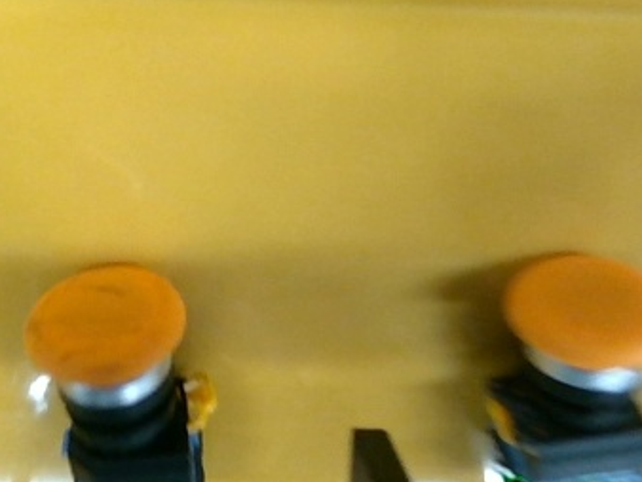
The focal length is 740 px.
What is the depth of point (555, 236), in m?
0.203
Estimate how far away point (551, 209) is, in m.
0.199
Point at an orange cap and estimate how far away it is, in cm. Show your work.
Pixel: (107, 323)
Edges: (34, 361), (175, 291)
Apparent size = sqrt((175 - 34)**2 + (361 - 291)**2) = 157 px
Actual size ~ 3.9 cm
Distance = focal length * actual size / apparent size = 740 * 3.9 / 157 = 18.4 cm
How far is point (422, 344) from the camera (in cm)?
21.8
